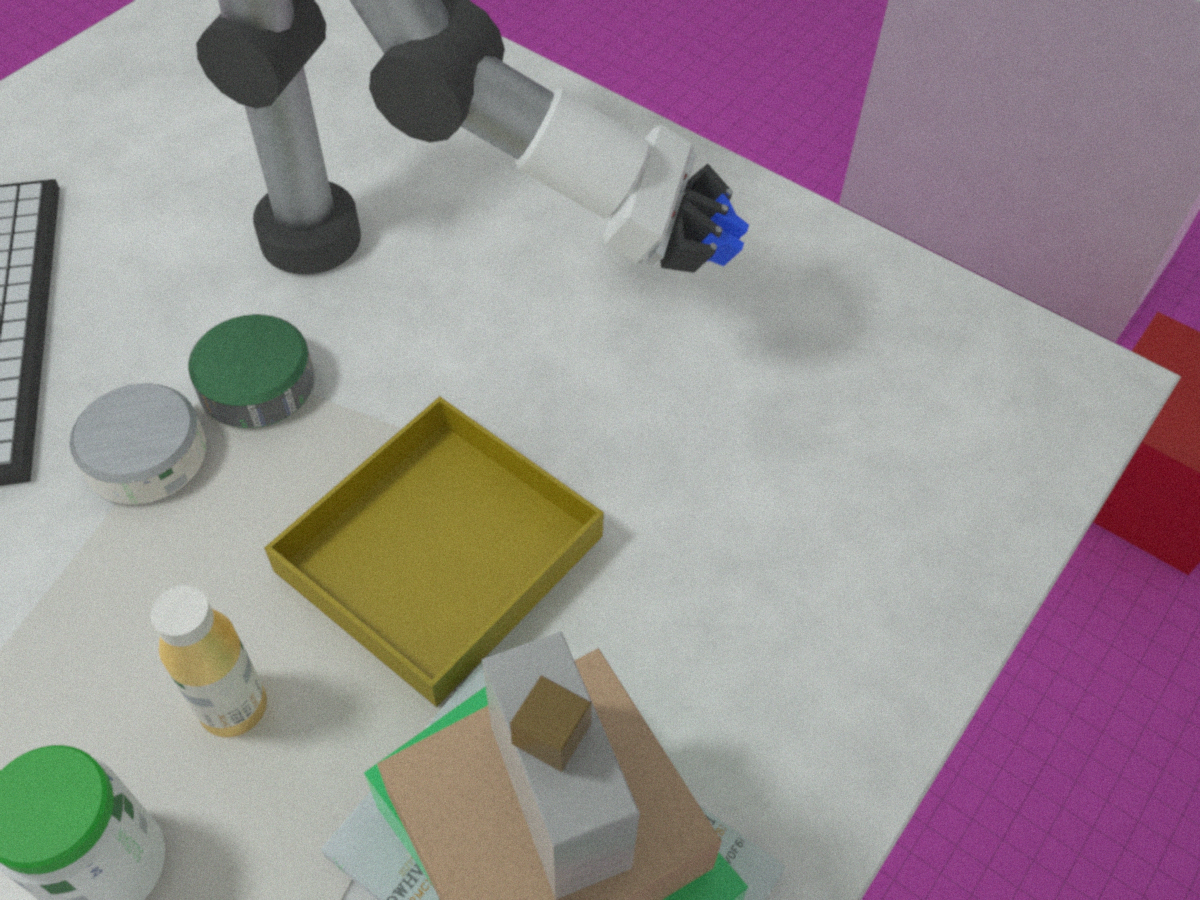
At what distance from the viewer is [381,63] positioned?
0.721 meters

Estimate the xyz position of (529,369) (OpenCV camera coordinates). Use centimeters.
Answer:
(-5.3, -6.1, 91.1)

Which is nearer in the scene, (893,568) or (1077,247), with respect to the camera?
(893,568)

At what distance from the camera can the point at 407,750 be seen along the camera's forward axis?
609 mm

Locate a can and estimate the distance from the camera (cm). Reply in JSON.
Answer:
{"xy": [251, 370], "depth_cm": 85.7}

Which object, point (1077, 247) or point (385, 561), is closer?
point (385, 561)

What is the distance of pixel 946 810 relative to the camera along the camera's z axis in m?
1.654

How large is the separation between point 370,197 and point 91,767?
1.808ft

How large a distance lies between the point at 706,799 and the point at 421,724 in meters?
0.179

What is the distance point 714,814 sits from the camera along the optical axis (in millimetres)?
717

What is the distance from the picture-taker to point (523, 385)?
90.2 cm

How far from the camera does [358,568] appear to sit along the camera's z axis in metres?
0.803

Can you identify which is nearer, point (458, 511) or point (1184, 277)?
point (458, 511)

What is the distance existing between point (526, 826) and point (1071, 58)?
1660 millimetres

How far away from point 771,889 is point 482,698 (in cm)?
19.4

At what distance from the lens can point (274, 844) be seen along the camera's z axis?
2.296 ft

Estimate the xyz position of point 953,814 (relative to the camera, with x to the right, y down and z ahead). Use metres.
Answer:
(0.483, 0.498, 1.651)

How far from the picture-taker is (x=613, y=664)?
772 millimetres
